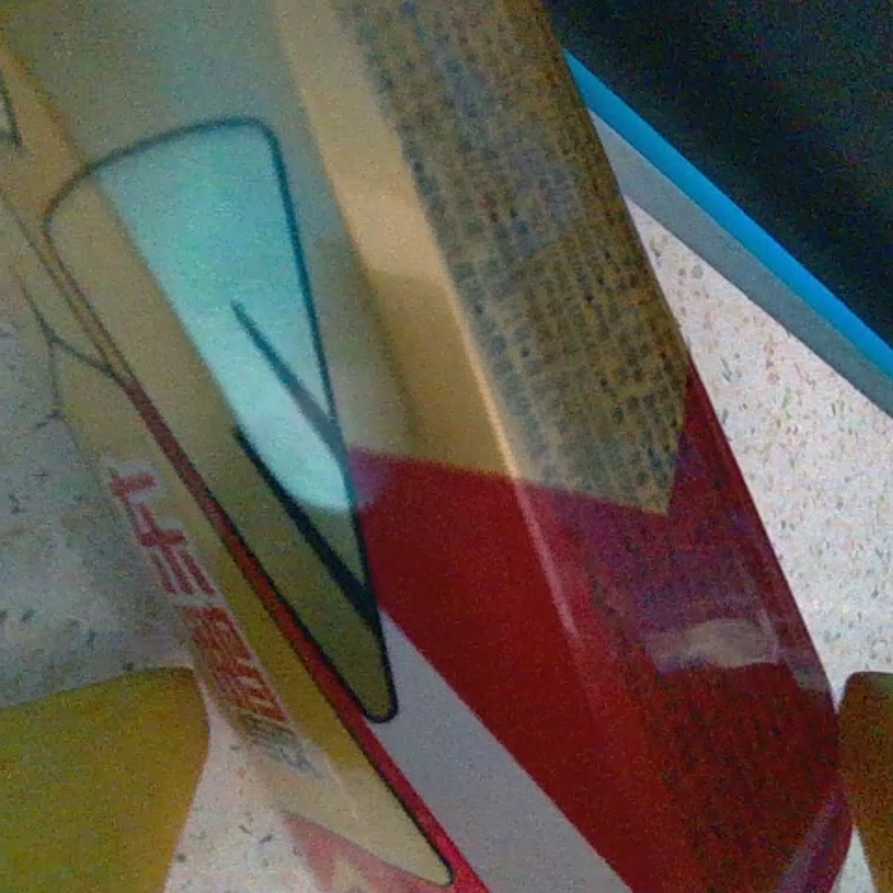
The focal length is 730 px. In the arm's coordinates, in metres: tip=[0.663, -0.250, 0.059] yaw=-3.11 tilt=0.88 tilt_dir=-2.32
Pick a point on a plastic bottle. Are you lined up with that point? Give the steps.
Plastic bottle: pixel (525, 560)
Going straight down, the gripper lands at: (515, 711)
Error right in the image ≈ -0.020 m
Error up in the image ≈ 0.021 m
Image right, in the arm's axes = (cos(yaw), sin(yaw)) = (cos(-3.11), sin(-3.11)) = (-1.000, -0.032)
Image up, in the arm's axes = (-sin(yaw), cos(yaw)) = (0.032, -1.000)
Move = error right × image right + error up × image up = -0.020 × (-1.000, -0.032) + 0.021 × (0.032, -1.000) = (0.021, -0.020) m
Goal = tip + move = (0.663, -0.250) + (0.021, -0.020) = (0.684, -0.270) m
Length of the move = √(0.021² + (-0.020)²) = 0.029 m
Lined up (within 0.02 m)? 0.029 ≥ 0.02, so no
